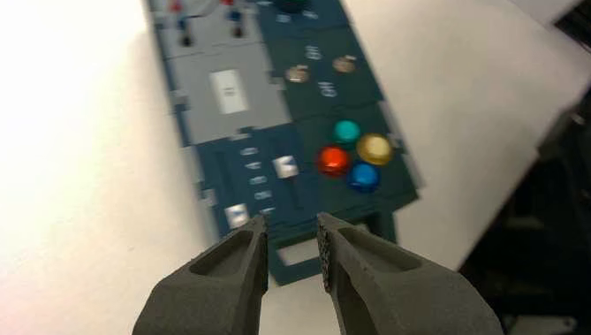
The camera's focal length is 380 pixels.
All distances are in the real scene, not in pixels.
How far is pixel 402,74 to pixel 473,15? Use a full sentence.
The straight-line distance between pixel 402,74 and pixel 473,15 is 174 mm.
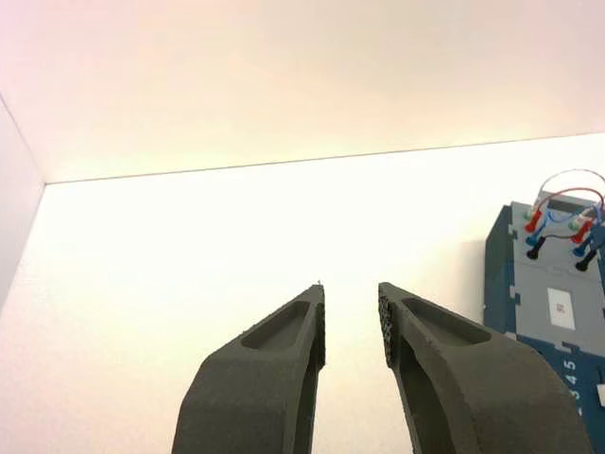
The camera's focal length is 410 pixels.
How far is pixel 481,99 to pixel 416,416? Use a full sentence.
The straight-line distance between pixel 481,99 and pixel 416,416 is 721 mm.
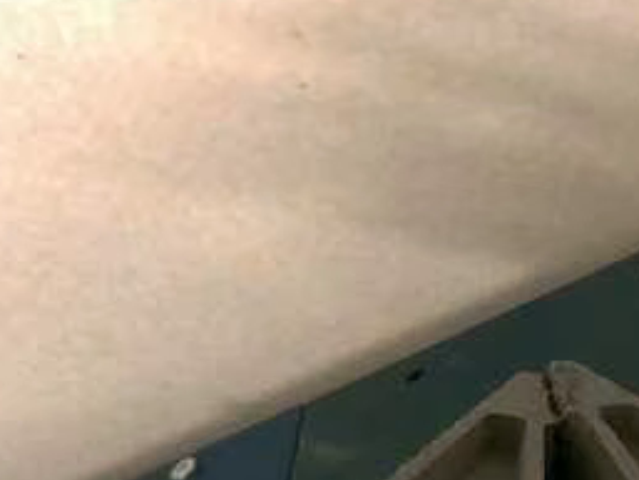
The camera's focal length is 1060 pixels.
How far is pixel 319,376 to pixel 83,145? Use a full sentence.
The straight-line distance between pixel 319,376 and pixel 83,145 is 63 mm.
